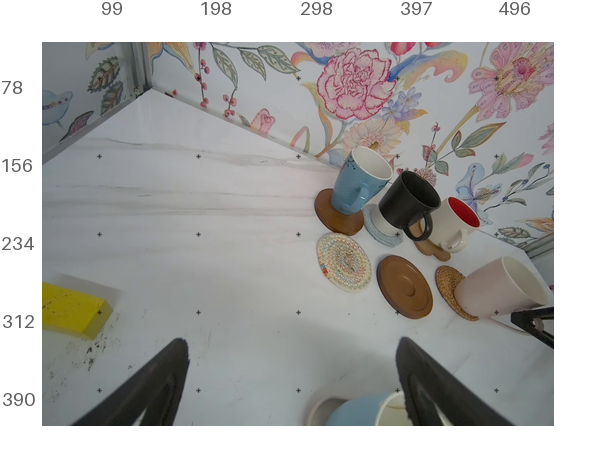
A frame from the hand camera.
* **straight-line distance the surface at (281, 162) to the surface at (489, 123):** 47.6 cm
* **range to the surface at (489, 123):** 49.0 cm
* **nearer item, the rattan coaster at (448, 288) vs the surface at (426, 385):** the surface at (426, 385)
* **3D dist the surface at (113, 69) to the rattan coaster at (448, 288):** 77.4 cm
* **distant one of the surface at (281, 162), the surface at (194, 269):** the surface at (281, 162)
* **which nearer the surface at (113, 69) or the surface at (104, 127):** the surface at (104, 127)
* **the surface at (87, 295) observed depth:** 19.7 cm
